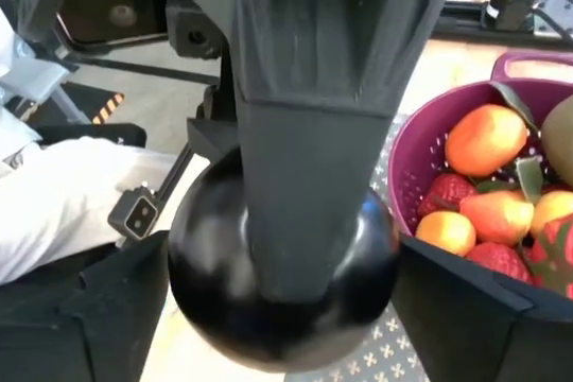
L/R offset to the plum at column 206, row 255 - left 2.1 cm
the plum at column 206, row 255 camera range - 8.3 cm
